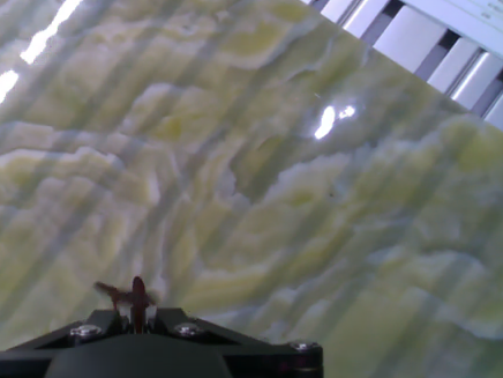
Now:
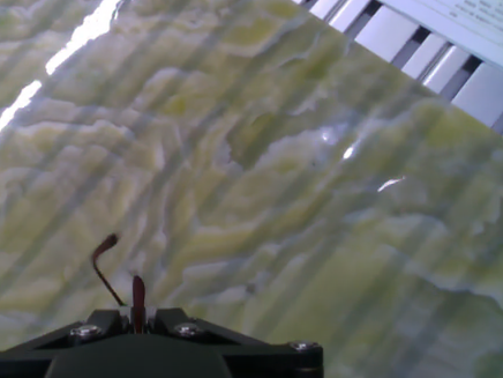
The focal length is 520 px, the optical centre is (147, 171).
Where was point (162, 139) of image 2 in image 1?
[155, 168]
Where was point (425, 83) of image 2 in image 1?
[454, 97]
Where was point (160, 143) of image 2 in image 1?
[154, 173]
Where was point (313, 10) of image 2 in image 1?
[324, 12]
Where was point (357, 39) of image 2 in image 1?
[375, 46]
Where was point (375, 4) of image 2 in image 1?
[396, 3]
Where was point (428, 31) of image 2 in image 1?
[457, 36]
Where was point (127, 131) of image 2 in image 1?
[115, 159]
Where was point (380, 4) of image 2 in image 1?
[401, 3]
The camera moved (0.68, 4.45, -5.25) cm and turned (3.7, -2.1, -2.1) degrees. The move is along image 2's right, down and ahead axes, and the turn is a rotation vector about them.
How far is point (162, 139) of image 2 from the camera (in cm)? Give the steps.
In image 1: (155, 168)
Lens distortion: small
With the camera's turn undone = (155, 168) rotated by (-3.7, 2.1, 2.1) degrees = (174, 202)
Shift in y = 202 - 139 = 63 px
Pixels from centre = 202 - 171 = 31 px
Depth = (focal length × move down - pixels from centre × move ahead) / shift = (520 × 4.45 - 31 × (-5.25)) / 63 = (2314 - (-162.75)) / 63 = 2476.75 / 63 = 39.3 cm
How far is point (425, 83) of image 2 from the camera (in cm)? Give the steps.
In image 1: (454, 97)
Lens distortion: small
With the camera's turn undone = (454, 97) rotated by (-3.7, 2.1, 2.1) degrees = (480, 141)
Shift in y = 141 - 83 = 58 px
Pixels from centre = 141 - 171 = -30 px
Depth = (focal length × move down - pixels from centre × move ahead) / shift = (520 × 4.45 - (-30) × (-5.25)) / 58 = (2314 - 157.5) / 58 = 2156.5 / 58 = 37.2 cm
